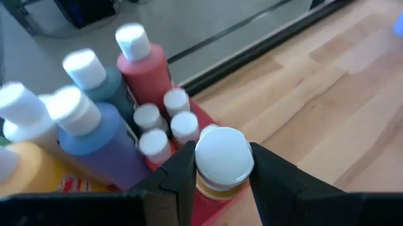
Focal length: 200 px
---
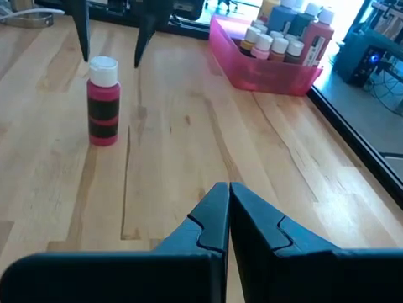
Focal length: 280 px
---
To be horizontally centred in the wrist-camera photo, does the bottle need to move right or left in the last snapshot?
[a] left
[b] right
b
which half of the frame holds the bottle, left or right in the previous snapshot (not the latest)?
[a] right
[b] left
b
